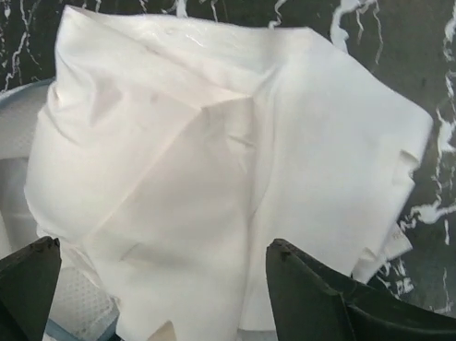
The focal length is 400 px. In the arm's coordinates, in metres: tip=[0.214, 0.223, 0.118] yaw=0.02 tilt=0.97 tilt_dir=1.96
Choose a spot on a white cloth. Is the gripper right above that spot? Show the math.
White cloth: pixel (225, 140)
Going straight down, the gripper lands at: (224, 233)
Error right in the picture ≈ 0.003 m
Error up in the picture ≈ 0.048 m
Picture right, in the arm's axes = (cos(yaw), sin(yaw)) = (cos(0.02), sin(0.02)) = (1.000, 0.020)
Picture up, in the arm's axes = (-sin(yaw), cos(yaw)) = (-0.020, 1.000)
Move = error right × picture right + error up × picture up = 0.003 × (1.000, 0.020) + 0.048 × (-0.020, 1.000) = (0.002, 0.048) m
New position = tip + move = (0.214, 0.223) + (0.002, 0.048) = (0.216, 0.271) m
Length of the move = √(0.002² + 0.048²) = 0.048 m
Lined up (within 0.02 m)? 0.048 ≥ 0.02, so no
